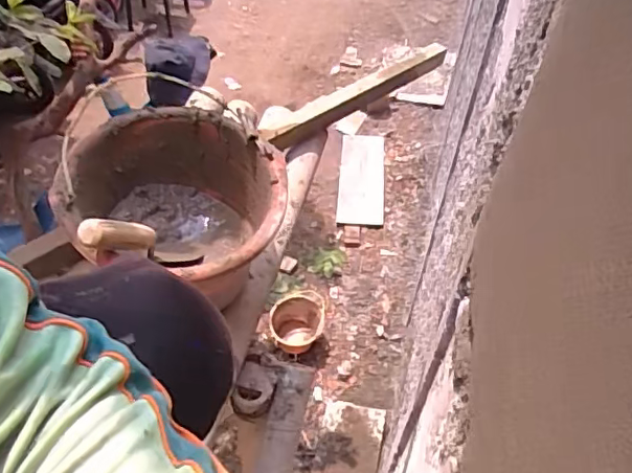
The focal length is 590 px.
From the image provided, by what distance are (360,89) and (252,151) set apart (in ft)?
1.365

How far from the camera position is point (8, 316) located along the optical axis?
256mm

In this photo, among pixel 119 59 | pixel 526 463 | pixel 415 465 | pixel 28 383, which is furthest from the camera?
pixel 119 59

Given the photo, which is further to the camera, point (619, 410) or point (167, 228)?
point (167, 228)

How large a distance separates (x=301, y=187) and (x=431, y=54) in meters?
0.456

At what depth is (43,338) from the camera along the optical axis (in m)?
0.273

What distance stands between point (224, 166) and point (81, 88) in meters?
1.372

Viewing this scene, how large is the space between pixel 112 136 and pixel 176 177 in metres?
0.104

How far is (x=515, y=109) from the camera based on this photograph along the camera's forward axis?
3.750 ft

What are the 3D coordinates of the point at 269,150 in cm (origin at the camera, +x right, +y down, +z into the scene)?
(-6.2, -11.5, 78.7)

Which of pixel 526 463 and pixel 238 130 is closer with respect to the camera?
pixel 526 463

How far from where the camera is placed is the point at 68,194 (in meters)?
0.699

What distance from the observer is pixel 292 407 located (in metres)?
0.888

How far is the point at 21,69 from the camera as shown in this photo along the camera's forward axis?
160.1 cm

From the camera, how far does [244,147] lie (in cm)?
82.4

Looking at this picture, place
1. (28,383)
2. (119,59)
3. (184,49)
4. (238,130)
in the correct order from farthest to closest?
(184,49)
(119,59)
(238,130)
(28,383)

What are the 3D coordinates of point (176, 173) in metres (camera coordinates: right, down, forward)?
(-0.205, -0.093, 0.864)

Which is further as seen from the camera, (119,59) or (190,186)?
(119,59)

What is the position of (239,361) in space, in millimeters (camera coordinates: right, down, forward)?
(-109, 177, 837)

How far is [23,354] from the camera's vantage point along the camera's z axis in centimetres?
25.8

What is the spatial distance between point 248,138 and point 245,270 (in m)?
0.206

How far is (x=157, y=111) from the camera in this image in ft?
2.711

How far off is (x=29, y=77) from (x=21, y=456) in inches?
62.09
